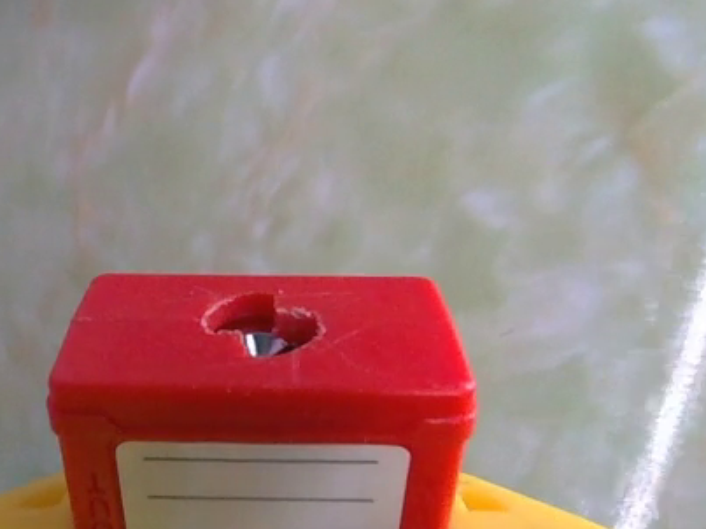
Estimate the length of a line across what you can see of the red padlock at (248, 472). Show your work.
True size ≈ 3.7 cm
Endpoints: (65, 472), (458, 472)
Size in the image = 458 − 65 = 393 px
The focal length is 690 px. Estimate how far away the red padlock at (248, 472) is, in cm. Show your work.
Distance from the camera = focal length × true size / size in the image = 690 × 3.7 / 393 = 6.5 cm
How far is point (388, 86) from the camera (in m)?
0.259
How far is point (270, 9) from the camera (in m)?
0.274
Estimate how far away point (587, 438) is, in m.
0.227
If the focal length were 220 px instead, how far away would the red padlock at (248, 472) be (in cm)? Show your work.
Distance from the camera = focal length × true size / size in the image = 220 × 3.7 / 393 = 2.1 cm
